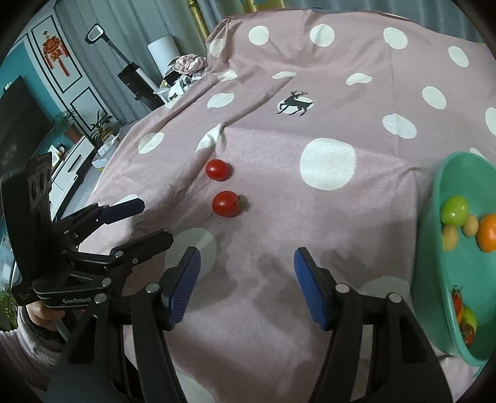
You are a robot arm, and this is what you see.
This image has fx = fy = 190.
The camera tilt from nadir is 37 degrees.
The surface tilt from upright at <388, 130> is 90 degrees.
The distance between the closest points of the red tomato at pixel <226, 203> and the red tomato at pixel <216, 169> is 40 mm.
